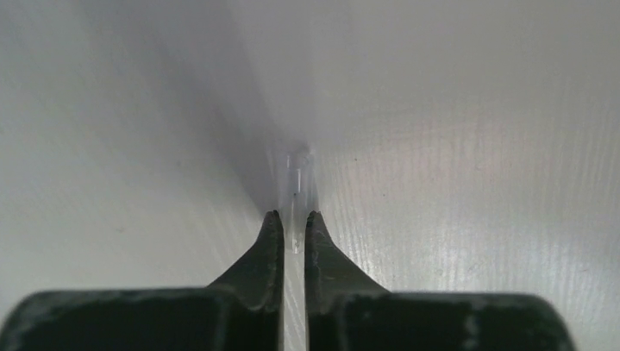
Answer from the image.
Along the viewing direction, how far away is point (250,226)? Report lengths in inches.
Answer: 6.0
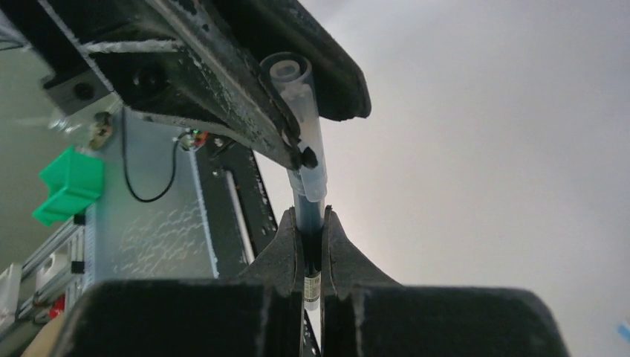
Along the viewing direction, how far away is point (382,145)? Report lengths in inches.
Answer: 15.6
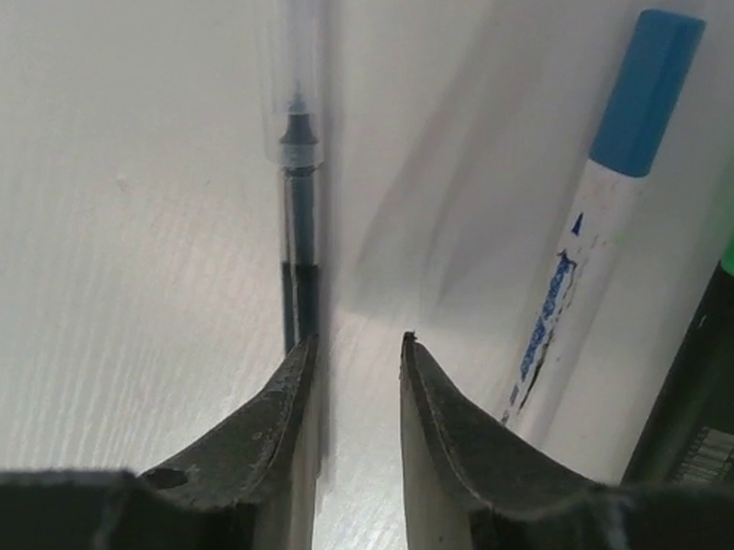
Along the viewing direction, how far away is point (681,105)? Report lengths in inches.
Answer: 5.0
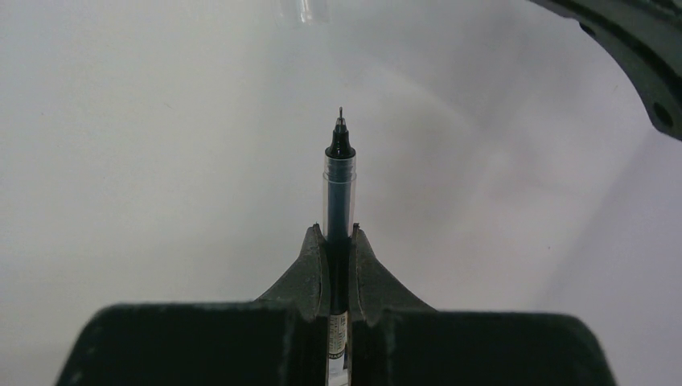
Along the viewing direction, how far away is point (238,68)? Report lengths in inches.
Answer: 6.7
